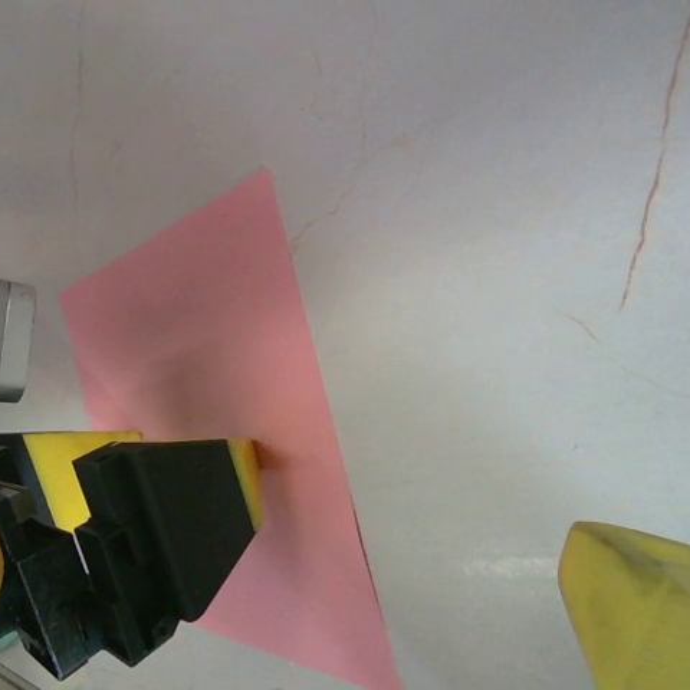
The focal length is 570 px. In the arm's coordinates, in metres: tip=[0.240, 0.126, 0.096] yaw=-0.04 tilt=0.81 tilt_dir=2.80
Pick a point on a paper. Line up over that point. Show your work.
Paper: pixel (191, 337)
Where the gripper would land: (507, 415)
Gap right in the picture ≈ -0.141 m
Gap up in the picture ≈ -0.004 m
Picture right, in the arm's axes = (cos(yaw), sin(yaw)) = (cos(-0.04), sin(-0.04)) = (0.999, -0.040)
Picture up, in the arm's axes = (-sin(yaw), cos(yaw)) = (0.040, 0.999)
Move = gap right * picture right + gap up * picture up = -0.141 * (0.999, -0.040) + (-0.004) * (0.040, 0.999) = (-0.141, 0.002) m
New position = tip + move = (0.240, 0.126) + (-0.141, 0.002) = (0.099, 0.128) m
Distance to move = sqrt((-0.141)^2 + 0.002^2) = 0.141 m
Lined up before moving (within 0.02 m)? 0.141 >= 0.02, so no
